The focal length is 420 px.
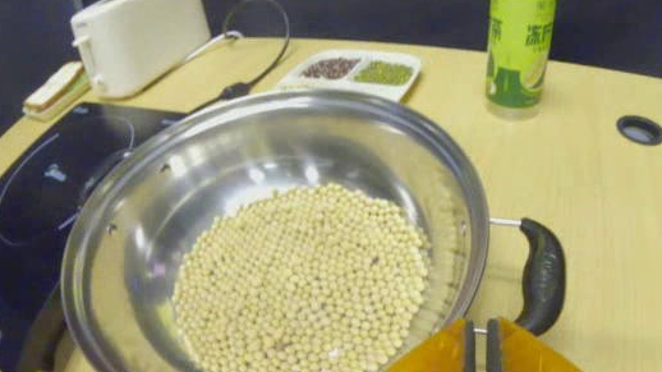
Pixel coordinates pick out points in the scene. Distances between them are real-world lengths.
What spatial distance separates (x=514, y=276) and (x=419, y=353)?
0.16m

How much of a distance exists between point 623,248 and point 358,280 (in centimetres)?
19.3

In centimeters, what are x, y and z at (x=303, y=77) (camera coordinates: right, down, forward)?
(-4.0, -15.0, 50.0)

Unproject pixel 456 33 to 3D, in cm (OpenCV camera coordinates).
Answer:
(19.5, -28.7, 61.4)

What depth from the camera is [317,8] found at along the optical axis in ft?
2.27

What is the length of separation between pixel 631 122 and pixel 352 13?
514 millimetres

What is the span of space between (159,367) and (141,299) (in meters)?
0.07

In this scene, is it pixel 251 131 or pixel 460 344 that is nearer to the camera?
pixel 460 344

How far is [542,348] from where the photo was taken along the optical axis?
0.11 meters

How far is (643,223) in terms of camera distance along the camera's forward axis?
9.84 inches

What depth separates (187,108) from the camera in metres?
0.52

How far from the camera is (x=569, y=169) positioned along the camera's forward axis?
31.5cm

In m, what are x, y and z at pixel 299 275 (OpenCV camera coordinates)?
(-0.023, 0.066, 0.270)

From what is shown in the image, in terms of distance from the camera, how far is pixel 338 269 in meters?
0.27

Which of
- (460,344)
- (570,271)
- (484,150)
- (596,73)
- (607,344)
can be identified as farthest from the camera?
(596,73)

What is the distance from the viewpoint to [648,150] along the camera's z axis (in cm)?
30.7

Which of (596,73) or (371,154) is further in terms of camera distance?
(596,73)

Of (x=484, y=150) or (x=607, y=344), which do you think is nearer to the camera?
(x=607, y=344)

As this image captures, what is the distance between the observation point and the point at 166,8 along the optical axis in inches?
22.34

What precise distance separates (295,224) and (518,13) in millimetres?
275

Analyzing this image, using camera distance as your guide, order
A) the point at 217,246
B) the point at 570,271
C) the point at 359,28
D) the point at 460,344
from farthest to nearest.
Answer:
the point at 359,28, the point at 217,246, the point at 570,271, the point at 460,344

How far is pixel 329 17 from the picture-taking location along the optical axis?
27.31 inches

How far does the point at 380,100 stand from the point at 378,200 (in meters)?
0.09
